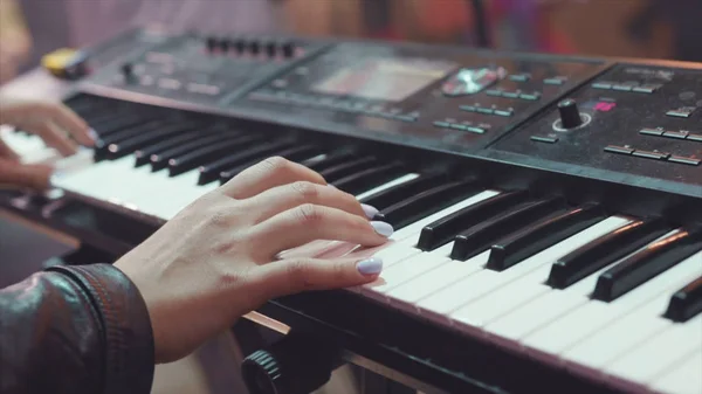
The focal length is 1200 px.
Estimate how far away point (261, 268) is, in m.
0.662
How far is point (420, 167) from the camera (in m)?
0.804
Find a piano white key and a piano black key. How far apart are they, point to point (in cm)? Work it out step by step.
Piano white key: at (496, 281), depth: about 62.8 cm
Piano black key: at (604, 251), depth: about 63.6 cm
Gap across the image: about 6.0 cm
Depth gap = 63.6 - 62.8 = 0.8 cm
Straight-line distance = sqrt(gap across the image^2 + depth gap^2) = sqrt(6.0^2 + 0.8^2) = 6.1 cm
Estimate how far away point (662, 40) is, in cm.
89.6
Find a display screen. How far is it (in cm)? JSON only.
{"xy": [385, 78], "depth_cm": 93.2}
